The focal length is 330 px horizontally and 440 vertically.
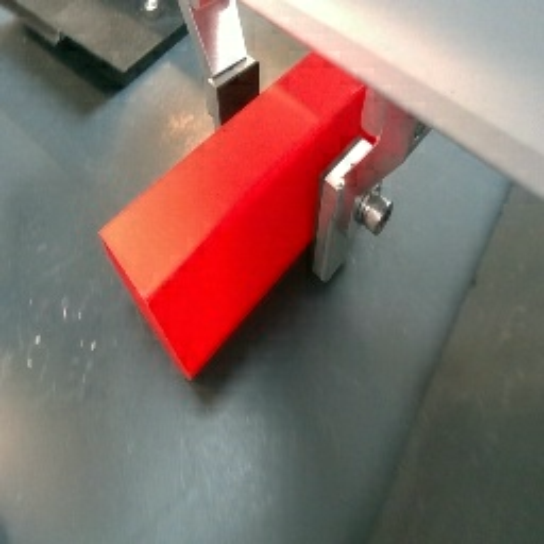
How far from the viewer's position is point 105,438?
0.387 feet

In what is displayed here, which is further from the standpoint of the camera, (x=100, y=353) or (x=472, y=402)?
(x=100, y=353)

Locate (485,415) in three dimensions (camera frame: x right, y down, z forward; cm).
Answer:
(6.3, 3.1, 9.4)

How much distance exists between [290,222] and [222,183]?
0.102ft

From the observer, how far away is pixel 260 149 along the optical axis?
0.122 m

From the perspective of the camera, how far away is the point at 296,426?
0.118 m

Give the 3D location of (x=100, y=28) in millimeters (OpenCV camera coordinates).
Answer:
(-111, -123, 221)

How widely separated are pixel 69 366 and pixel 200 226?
72 millimetres

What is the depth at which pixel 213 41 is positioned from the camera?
0.141 metres

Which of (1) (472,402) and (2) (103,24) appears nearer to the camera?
(1) (472,402)

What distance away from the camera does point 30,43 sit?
0.229 metres

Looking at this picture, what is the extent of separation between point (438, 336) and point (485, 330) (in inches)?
0.77

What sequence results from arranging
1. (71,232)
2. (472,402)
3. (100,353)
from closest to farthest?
(472,402) < (100,353) < (71,232)

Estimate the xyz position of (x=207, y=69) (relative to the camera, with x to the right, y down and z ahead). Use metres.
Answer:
(-0.026, -0.067, 0.145)

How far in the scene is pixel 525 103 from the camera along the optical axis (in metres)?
0.052

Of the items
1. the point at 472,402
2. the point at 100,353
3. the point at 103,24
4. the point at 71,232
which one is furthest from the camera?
the point at 103,24

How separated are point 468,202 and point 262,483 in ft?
0.439

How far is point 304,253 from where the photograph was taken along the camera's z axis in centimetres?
14.8

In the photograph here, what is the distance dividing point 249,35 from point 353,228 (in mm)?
146

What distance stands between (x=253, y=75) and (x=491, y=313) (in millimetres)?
122

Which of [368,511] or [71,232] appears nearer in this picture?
[368,511]

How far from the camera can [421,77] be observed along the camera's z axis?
61 millimetres

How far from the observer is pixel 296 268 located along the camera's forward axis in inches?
5.72
